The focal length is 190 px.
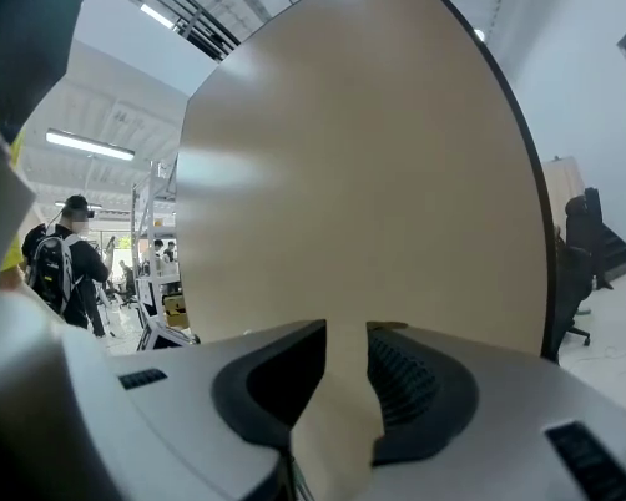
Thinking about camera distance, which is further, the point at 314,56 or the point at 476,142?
the point at 314,56

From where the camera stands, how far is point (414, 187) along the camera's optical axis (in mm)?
180

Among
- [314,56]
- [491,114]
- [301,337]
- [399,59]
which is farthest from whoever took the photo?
[314,56]

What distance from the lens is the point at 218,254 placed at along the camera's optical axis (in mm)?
427

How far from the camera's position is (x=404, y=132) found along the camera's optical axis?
0.586 ft

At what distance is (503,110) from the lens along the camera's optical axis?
107 mm

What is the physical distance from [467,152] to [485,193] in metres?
0.049

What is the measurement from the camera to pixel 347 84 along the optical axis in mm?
215

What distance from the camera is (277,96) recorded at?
0.296m

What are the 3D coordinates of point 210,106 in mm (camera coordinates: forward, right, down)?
(465, -337, -428)

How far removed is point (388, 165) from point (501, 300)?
199mm

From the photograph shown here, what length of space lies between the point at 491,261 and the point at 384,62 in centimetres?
29.7

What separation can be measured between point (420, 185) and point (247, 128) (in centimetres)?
36.1

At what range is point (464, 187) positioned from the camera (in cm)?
15.0

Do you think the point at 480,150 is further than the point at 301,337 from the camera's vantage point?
Yes

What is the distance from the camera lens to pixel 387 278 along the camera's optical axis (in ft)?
0.685

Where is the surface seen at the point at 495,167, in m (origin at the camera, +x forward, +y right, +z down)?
(0.126, 0.184, -0.082)

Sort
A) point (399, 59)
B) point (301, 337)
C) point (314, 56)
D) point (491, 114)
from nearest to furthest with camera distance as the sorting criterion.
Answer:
point (301, 337), point (491, 114), point (399, 59), point (314, 56)

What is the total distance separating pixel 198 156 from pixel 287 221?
426mm

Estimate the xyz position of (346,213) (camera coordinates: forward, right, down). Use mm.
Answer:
(233, 41, -47)

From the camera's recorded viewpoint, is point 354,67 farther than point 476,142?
Yes

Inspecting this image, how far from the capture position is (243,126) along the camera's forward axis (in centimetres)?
35.6

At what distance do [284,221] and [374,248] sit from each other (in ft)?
0.489
